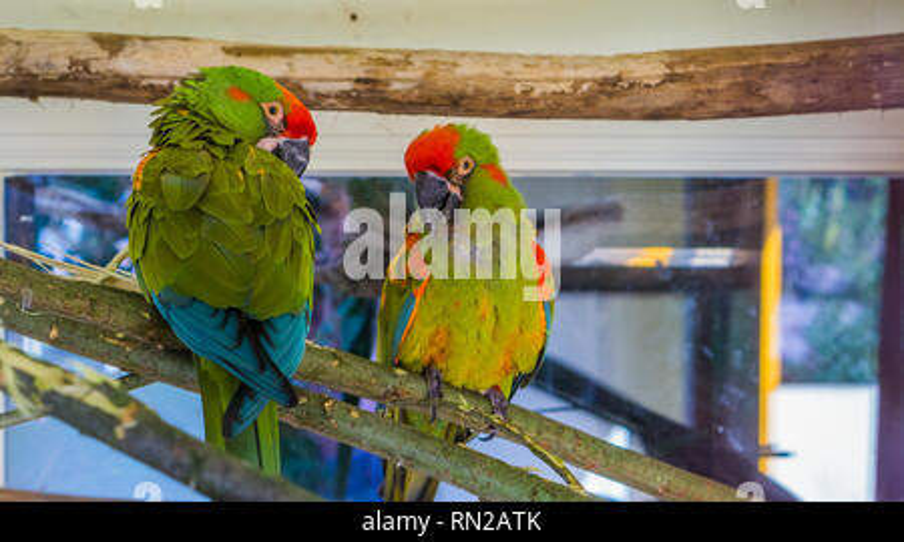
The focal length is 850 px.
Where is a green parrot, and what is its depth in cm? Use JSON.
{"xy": [232, 247], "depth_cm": 67.3}
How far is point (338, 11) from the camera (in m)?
0.937
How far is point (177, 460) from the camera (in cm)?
51.6
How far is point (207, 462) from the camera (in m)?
0.513
